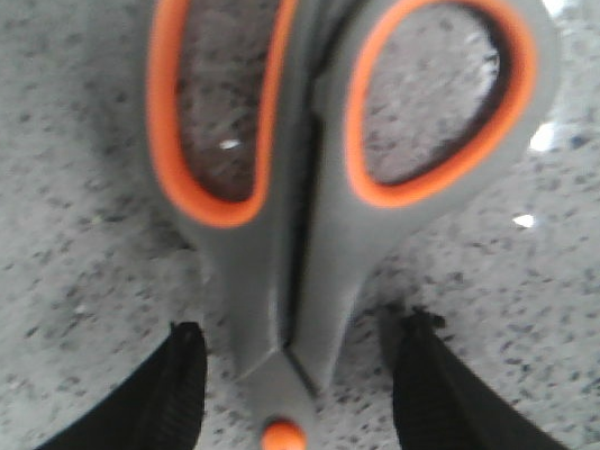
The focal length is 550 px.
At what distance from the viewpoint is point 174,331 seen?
10.8 centimetres

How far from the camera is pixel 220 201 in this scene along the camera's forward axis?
0.398 ft

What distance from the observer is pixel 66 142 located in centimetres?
12.5

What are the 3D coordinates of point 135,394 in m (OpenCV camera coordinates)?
(-0.025, 0.025, 0.085)

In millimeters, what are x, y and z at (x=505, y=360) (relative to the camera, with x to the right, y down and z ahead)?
(46, 30, 126)

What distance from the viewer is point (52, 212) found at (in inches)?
5.13

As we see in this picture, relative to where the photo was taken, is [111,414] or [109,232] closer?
[111,414]

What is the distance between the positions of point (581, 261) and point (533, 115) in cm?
3.3

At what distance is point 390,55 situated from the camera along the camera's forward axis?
0.362 ft

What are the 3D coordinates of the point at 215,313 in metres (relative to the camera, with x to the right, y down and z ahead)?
(-0.020, 0.021, 0.134)

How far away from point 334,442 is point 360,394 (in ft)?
0.05

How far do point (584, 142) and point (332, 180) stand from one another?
51mm

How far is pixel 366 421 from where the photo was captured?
0.14m

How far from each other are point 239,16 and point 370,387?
0.291 feet

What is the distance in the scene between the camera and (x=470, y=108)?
11.1cm

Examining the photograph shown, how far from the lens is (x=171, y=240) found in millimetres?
129

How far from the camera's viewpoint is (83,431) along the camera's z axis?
0.07 m

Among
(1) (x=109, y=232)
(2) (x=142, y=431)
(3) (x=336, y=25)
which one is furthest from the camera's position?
(1) (x=109, y=232)

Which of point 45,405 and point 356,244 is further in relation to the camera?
point 45,405

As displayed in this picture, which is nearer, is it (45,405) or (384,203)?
(384,203)

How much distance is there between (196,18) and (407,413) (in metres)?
0.09

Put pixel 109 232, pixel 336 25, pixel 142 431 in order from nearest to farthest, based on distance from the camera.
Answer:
pixel 142 431
pixel 336 25
pixel 109 232

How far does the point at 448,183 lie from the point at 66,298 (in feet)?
0.31
